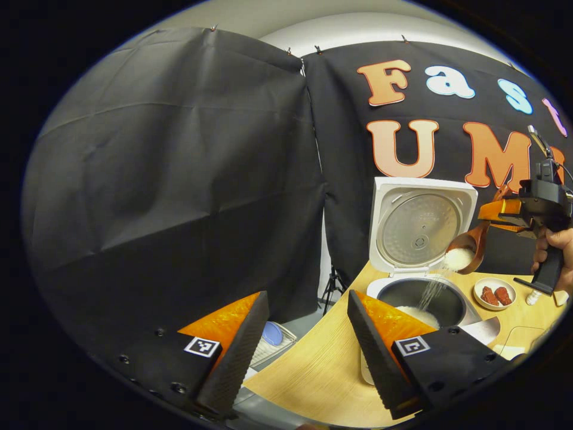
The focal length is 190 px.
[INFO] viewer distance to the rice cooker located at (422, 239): 35 cm
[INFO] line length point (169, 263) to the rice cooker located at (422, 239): 67 cm
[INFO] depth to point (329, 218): 112 cm
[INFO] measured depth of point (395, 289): 38 cm
